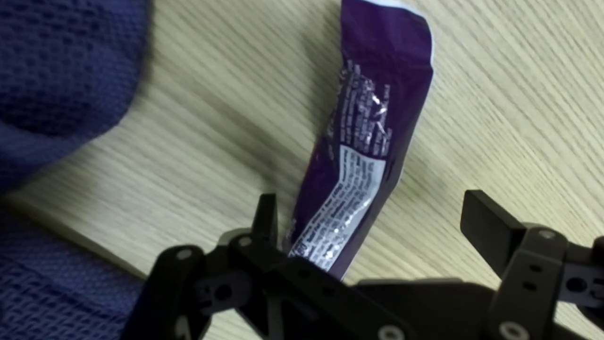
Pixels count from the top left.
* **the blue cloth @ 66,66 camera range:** 0.124 m
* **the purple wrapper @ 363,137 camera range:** 0.132 m
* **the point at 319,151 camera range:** 0.158 m
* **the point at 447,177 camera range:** 0.182 m
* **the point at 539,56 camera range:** 0.165 m
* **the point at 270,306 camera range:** 0.098 m
